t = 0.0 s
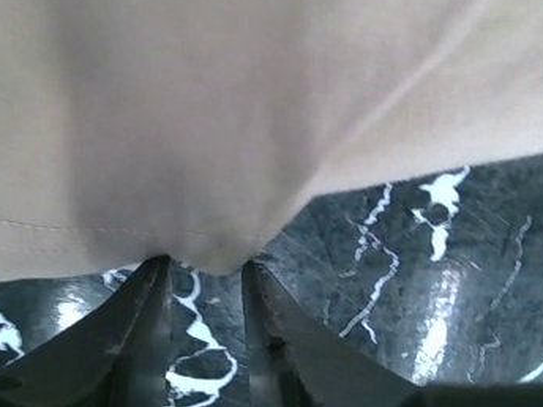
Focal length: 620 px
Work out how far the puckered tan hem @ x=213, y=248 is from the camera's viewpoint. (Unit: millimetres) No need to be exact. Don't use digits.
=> One hundred thirty-six millimetres.
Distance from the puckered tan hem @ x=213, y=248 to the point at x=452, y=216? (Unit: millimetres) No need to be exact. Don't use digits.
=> Sixty-two millimetres.
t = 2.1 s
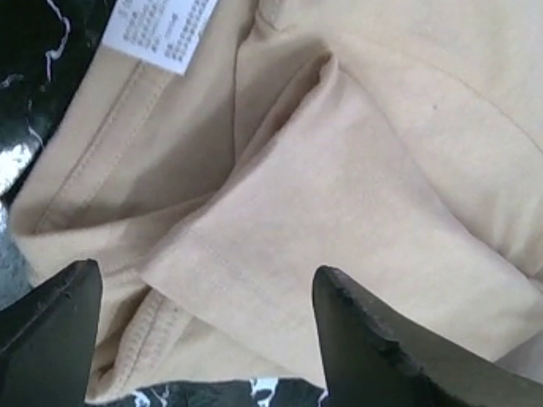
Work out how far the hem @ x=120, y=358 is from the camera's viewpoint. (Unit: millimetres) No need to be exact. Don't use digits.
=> Two hundred seven millimetres.
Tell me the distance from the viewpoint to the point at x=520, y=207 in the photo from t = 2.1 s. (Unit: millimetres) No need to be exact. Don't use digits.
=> Three hundred one millimetres.
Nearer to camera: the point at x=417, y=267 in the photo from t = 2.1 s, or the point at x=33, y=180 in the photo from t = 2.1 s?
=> The point at x=33, y=180 in the photo from t = 2.1 s.
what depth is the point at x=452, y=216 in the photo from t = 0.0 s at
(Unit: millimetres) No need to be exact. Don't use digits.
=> One hundred fifty-eight millimetres.
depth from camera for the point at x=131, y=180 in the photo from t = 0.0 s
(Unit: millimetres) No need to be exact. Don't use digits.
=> One hundred sixteen millimetres.
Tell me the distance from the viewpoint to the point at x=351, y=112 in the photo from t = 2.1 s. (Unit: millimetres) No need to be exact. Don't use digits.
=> Two hundred thirteen millimetres.
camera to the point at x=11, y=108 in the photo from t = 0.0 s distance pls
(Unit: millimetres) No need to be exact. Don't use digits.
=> One hundred one millimetres.
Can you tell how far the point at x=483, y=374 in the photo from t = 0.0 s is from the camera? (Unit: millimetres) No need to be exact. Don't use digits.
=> One hundred ninety-six millimetres.
